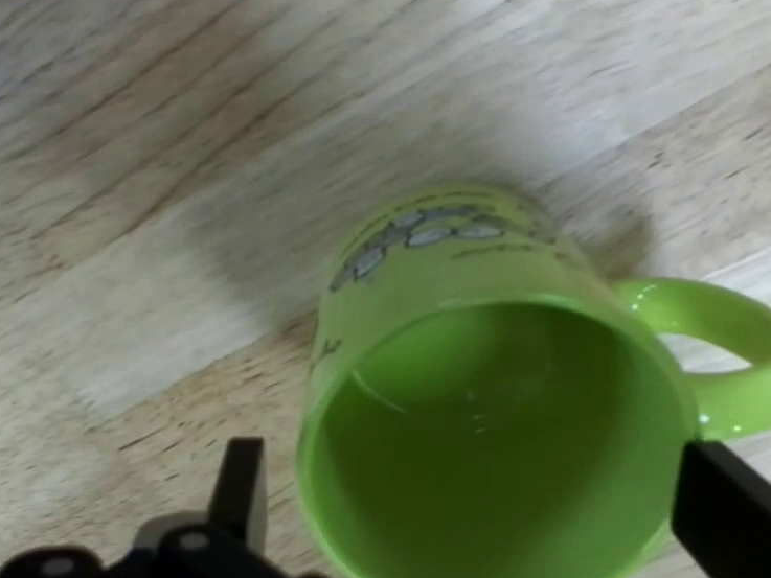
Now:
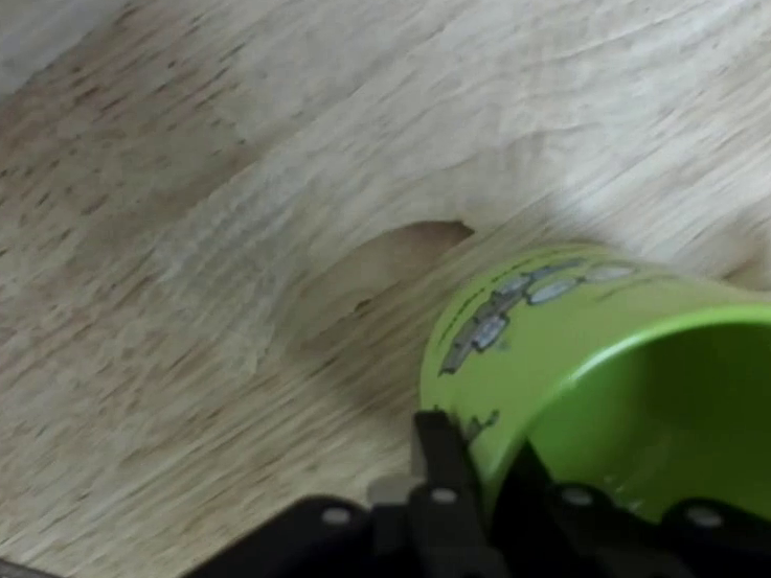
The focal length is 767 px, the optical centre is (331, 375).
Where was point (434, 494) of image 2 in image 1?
on the gripper
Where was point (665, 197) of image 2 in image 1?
hidden
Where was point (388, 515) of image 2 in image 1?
on the gripper
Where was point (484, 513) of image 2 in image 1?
on the gripper
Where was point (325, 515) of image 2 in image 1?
on the gripper
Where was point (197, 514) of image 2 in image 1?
out of view
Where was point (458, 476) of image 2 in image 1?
on the gripper
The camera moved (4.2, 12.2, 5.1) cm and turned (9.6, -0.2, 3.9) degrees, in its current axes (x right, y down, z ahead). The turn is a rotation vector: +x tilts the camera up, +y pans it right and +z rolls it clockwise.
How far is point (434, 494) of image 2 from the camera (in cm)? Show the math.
Same point in image 1: it moves with the camera, so can't triangulate
Depth: about 12.9 cm
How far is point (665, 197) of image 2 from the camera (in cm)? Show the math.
Same point in image 1: hidden, so can't triangulate
Depth: about 21.4 cm
